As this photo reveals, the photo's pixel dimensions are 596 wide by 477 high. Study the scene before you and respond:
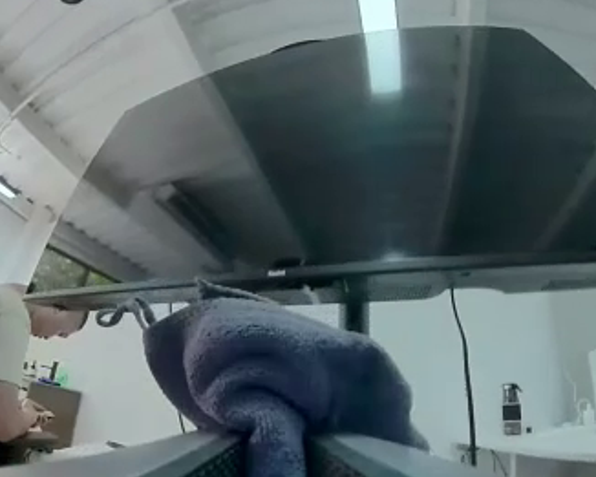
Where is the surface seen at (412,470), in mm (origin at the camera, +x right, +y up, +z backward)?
(32, -61, -55)

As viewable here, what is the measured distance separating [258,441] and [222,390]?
22mm

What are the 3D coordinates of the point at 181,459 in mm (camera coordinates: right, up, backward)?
(-32, -61, -58)

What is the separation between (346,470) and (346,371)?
0.035 m

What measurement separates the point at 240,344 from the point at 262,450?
38mm

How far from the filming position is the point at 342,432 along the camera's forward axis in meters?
0.087

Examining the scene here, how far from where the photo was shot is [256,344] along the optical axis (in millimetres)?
91

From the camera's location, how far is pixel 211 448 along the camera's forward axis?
0.067 m

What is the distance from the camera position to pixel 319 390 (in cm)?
8.8

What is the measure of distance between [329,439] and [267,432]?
22mm

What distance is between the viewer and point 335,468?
6.9 centimetres

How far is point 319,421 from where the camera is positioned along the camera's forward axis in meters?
0.086

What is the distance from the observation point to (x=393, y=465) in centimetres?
5.9

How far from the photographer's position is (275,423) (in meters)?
0.081
